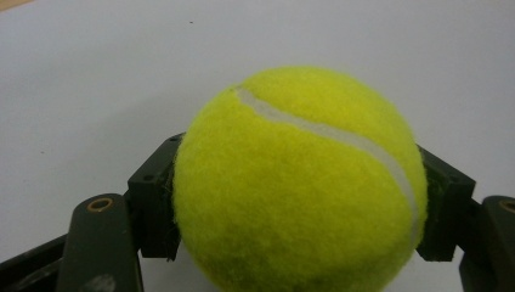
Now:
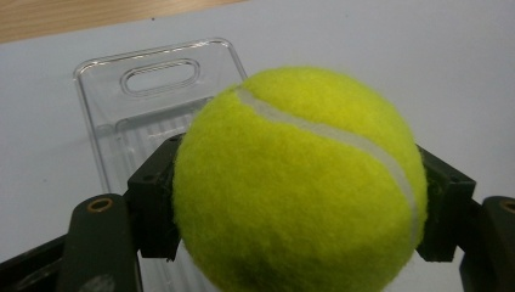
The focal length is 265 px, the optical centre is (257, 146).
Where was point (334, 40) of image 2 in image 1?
[160, 87]
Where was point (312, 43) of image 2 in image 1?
[102, 109]
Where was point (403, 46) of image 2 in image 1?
[322, 60]
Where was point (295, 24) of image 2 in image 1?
[58, 72]
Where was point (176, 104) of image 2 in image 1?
out of view
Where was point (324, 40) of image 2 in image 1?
[135, 94]
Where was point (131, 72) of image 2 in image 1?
out of view
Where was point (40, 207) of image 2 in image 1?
out of view
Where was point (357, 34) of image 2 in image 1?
[217, 58]
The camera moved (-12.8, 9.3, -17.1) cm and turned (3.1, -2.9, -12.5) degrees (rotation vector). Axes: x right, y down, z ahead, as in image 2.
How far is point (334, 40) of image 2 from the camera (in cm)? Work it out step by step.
Match in image 1: (160, 87)
Lens distortion: small
Without the rotation = (160, 87) rotated by (-3.1, 2.9, 12.5) degrees = (189, 85)
Parallax in x = 189 - 334 = -145 px
Pixels from centre = 189 - 257 = -68 px
Depth = (focal length × move right - pixels from centre × move ahead) / parallax = (265 × (-12.8) - (-68) × (-17.1)) / (-145) = (-3392 - 1162.8) / (-145) = -4554.8 / (-145) = 31.4 cm
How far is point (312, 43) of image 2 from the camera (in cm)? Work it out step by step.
Match in image 1: (102, 109)
Lens distortion: small
Without the rotation = (102, 109) rotated by (-3.1, 2.9, 12.5) degrees = (130, 94)
Parallax in x = 130 - 312 = -182 px
Pixels from centre = 130 - 257 = -127 px
Depth = (focal length × move right - pixels from centre × move ahead) / parallax = (265 × (-12.8) - (-127) × (-17.1)) / (-182) = (-3392 - 2171.7) / (-182) = -5563.7 / (-182) = 30.6 cm
